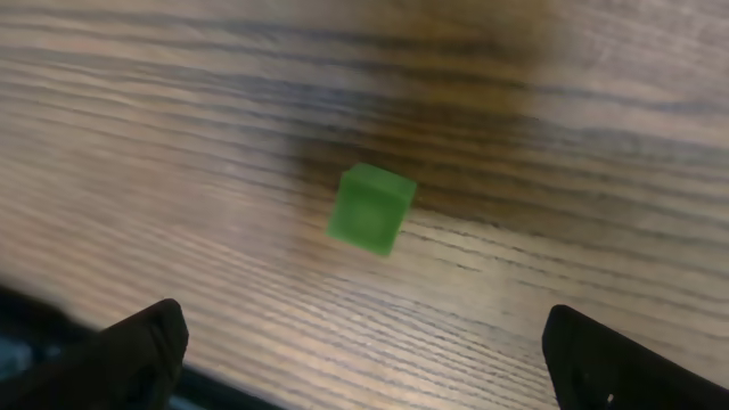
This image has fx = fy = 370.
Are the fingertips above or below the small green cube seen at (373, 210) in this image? below
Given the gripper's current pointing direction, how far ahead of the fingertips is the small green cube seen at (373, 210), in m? 0.045 m
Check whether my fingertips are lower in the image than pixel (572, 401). no
